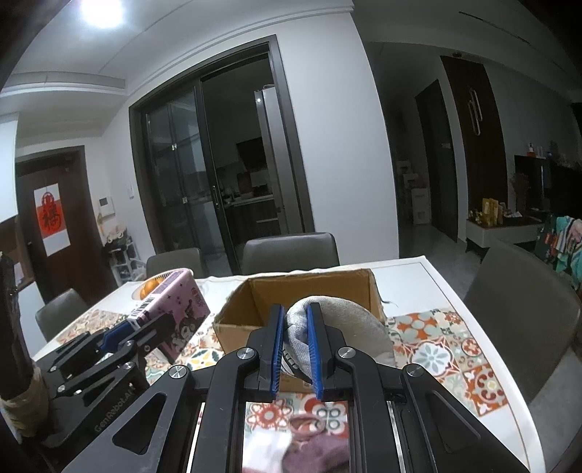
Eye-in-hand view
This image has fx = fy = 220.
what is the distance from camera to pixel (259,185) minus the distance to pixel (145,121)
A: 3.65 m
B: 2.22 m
B
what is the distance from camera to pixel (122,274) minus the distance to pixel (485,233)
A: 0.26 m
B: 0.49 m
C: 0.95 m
A
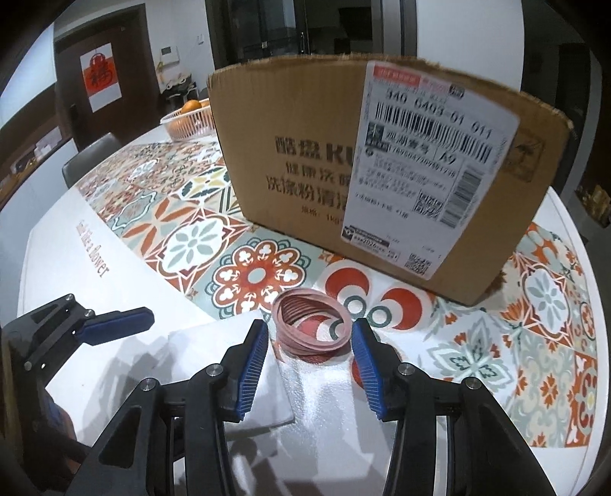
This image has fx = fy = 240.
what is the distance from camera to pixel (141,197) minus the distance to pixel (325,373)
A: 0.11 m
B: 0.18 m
B
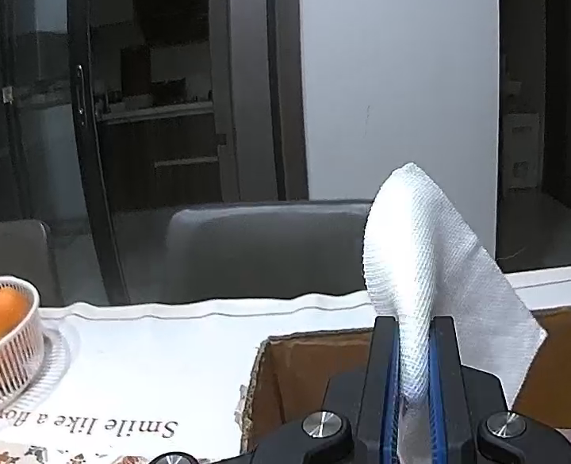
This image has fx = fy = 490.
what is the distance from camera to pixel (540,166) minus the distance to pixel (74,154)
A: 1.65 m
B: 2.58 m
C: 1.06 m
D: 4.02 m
A
